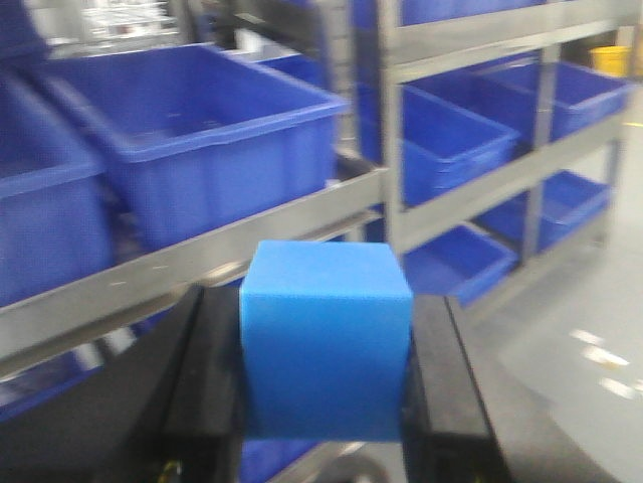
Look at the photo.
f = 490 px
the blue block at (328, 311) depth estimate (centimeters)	9.8
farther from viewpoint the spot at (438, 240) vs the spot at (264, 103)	spot at (438, 240)
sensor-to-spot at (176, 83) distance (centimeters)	111.7
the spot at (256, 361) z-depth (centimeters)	10.2
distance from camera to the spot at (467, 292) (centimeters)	157.9
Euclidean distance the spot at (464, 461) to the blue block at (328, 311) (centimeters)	3.6
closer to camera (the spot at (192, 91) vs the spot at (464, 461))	spot at (464, 461)
